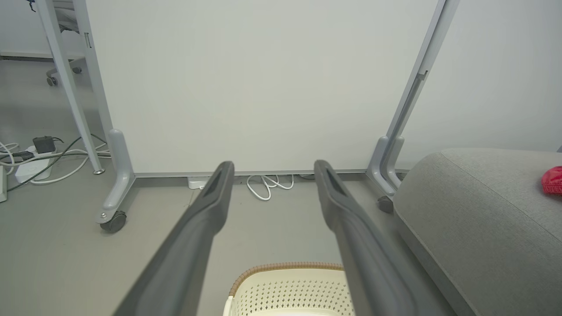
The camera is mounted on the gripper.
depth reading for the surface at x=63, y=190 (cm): 72.8
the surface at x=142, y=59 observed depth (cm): 56.6
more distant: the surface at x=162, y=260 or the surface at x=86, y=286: surface at x=86, y=286
